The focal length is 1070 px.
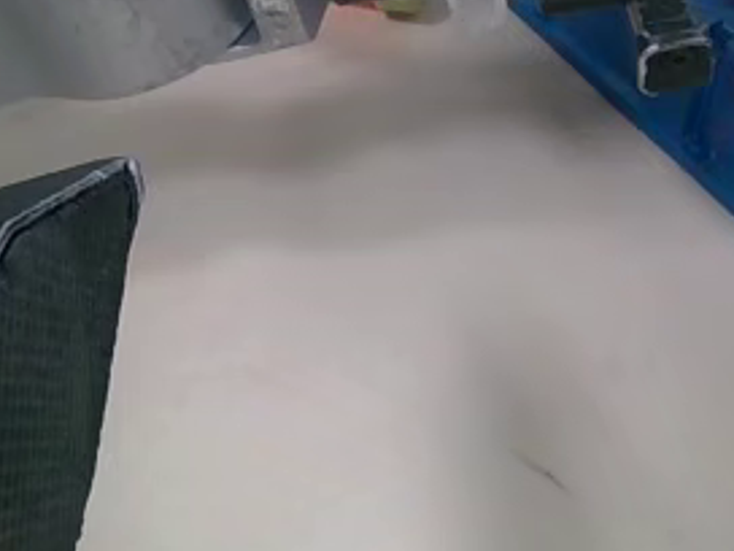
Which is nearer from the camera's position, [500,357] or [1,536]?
[1,536]

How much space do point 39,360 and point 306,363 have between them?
0.501ft

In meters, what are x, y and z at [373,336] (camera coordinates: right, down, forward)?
(0.002, 0.013, 0.234)

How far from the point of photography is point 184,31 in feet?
0.601

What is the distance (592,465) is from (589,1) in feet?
0.296

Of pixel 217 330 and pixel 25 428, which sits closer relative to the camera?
pixel 25 428

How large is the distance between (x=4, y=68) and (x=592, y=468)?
0.133m

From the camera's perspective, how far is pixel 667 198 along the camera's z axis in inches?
10.42

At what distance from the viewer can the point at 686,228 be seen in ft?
0.847

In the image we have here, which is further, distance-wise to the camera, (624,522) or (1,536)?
(624,522)

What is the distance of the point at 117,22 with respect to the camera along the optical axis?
0.176 meters

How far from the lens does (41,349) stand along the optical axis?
0.079m

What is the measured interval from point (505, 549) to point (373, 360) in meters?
0.049

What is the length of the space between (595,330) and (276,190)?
83mm

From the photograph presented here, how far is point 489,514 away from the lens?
0.208 metres

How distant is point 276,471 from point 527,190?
0.318 feet

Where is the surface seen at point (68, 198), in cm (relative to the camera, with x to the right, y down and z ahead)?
(-2.4, -0.6, 8.7)

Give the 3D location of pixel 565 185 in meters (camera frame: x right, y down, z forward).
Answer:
(0.050, -0.023, 0.267)

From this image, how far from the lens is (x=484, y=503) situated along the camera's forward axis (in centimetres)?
20.9

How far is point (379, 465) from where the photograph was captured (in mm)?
214

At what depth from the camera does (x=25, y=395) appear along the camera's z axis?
0.249ft
